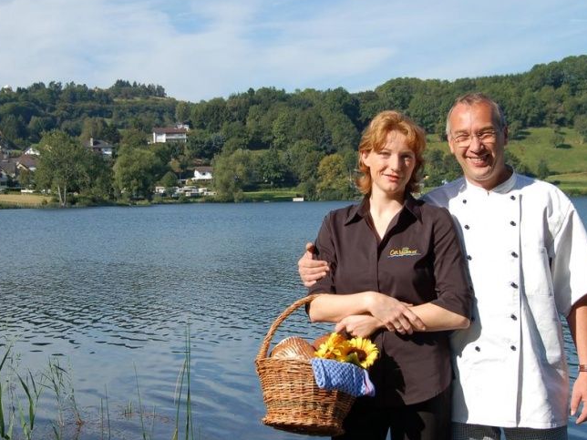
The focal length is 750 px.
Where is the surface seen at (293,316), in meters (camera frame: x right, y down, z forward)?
(-0.01, 2.20, 16.97)

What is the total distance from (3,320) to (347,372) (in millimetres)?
15180

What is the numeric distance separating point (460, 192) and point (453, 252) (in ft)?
1.38

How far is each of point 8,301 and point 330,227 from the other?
59.1 feet

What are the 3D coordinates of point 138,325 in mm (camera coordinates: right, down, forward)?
(-3396, 2311, 16173)

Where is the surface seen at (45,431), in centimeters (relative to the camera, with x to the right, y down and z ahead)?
(-300, 255, 888)

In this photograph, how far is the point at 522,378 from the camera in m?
3.60

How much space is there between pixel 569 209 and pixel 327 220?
3.81 feet

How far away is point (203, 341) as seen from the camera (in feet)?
47.5

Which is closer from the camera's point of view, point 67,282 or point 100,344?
point 100,344

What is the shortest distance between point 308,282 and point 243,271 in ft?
74.1

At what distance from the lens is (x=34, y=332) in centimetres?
1551

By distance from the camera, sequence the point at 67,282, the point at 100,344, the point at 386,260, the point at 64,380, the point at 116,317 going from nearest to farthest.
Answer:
the point at 386,260 → the point at 64,380 → the point at 100,344 → the point at 116,317 → the point at 67,282

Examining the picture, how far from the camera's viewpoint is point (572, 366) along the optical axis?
11883 millimetres

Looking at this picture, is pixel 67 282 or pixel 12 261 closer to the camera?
pixel 67 282

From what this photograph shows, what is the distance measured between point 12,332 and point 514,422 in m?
13.7

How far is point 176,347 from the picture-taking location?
13.9m

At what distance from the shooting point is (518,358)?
11.7 ft

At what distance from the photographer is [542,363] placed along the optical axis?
143 inches

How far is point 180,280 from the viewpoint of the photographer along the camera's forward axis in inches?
947

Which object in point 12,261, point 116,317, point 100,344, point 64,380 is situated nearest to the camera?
point 64,380

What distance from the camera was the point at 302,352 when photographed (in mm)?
3429
